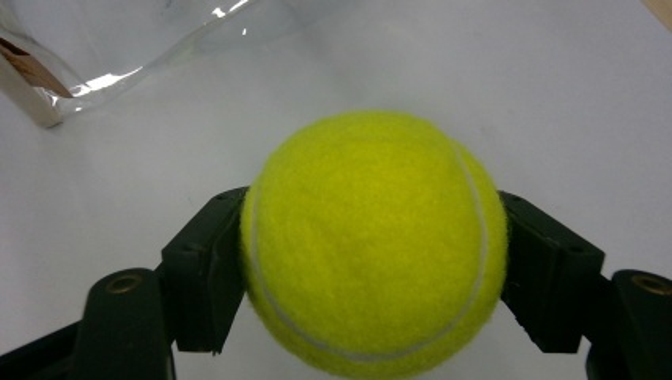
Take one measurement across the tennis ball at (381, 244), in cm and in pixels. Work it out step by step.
Actual size ≈ 5.9 cm
Edges: (243, 244), (504, 244)
Apparent size = 504 - 243 = 261 px
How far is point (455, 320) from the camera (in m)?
0.069
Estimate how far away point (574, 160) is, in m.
0.186
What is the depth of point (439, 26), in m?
0.208
